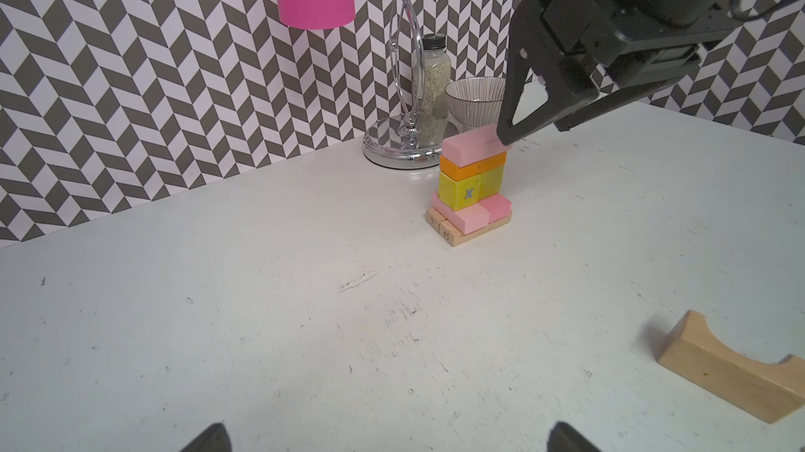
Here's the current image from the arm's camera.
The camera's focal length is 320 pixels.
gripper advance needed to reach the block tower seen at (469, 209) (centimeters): 24.7
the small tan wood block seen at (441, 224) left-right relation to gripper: right
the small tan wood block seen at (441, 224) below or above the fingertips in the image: above
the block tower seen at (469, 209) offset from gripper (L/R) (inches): 3.6 to the right
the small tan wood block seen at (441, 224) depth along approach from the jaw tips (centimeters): 25.0
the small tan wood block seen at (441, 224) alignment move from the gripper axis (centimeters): 6.4 to the right, 3.3 down
